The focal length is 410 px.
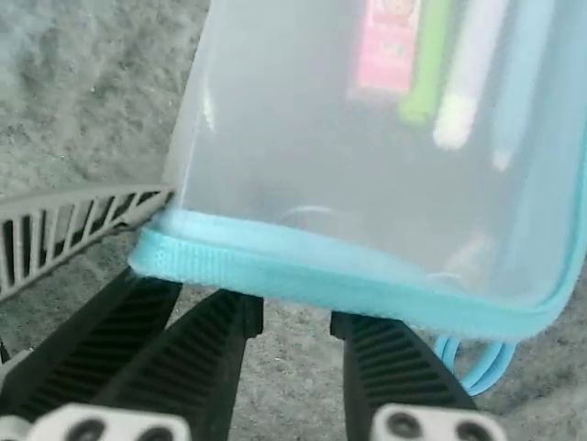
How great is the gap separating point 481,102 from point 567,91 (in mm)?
37

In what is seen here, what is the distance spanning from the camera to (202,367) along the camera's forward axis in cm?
8.9

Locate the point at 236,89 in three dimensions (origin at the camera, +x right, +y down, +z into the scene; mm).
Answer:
(-28, -55, 173)

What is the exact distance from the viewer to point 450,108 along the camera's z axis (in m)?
0.186

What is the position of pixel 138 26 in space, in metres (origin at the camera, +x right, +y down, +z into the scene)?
(-0.068, -0.080, 0.171)

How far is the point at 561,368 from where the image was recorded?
23.5 cm

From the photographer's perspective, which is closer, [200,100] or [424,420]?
[424,420]

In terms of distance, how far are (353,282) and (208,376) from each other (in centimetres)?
4.3

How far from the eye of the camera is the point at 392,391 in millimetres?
83

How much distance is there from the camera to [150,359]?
8.6 centimetres

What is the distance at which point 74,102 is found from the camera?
18.2 centimetres

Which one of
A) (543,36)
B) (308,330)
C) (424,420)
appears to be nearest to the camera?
(424,420)

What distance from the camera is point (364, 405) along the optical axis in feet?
0.263

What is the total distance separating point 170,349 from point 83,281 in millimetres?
148

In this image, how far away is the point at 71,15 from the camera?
170 millimetres

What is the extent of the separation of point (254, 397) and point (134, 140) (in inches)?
6.16

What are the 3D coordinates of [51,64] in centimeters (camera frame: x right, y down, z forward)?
(-10.6, -6.6, 17.6)

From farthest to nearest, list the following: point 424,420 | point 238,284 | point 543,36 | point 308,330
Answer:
point 308,330 → point 543,36 → point 238,284 → point 424,420

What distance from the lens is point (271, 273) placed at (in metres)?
0.107

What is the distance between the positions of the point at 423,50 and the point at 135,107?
0.419 feet

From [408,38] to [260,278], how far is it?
13.0cm

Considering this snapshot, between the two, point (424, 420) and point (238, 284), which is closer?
point (424, 420)

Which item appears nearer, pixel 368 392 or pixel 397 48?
pixel 368 392
